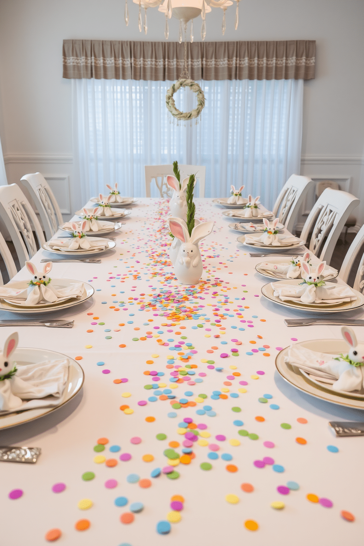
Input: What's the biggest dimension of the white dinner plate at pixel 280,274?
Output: Looks like 29 cm.
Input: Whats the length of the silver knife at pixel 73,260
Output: I'd guess 21 cm.
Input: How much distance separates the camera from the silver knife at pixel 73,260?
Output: Somewhere near 236 cm.
